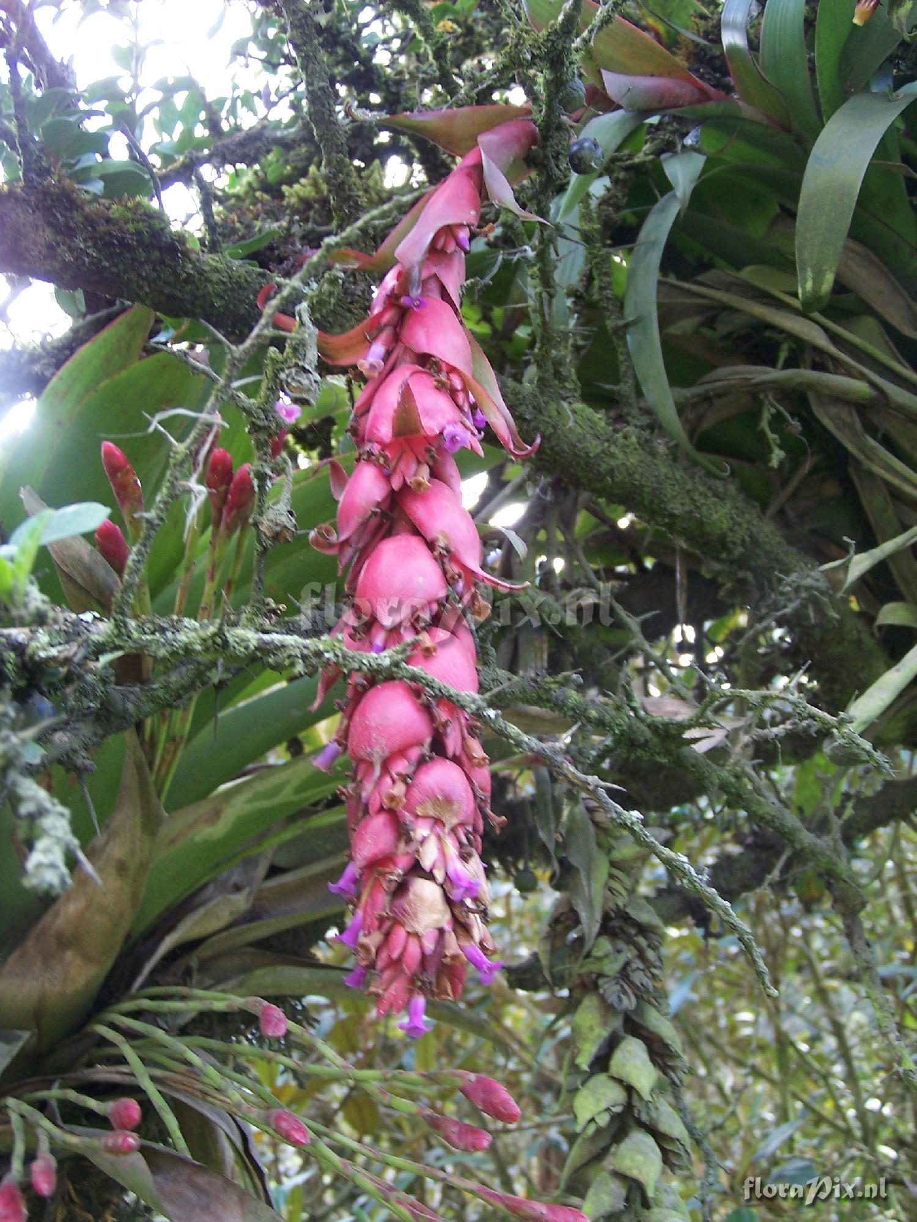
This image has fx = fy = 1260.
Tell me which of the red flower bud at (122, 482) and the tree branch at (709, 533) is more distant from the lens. The tree branch
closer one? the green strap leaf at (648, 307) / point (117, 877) Point (117, 877)
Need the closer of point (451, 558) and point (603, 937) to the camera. Point (451, 558)
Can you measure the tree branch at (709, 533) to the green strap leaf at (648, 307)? 0.128 m
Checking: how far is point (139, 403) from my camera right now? 0.620 m
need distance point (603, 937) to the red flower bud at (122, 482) 0.318 m
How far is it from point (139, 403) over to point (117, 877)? 0.229 m
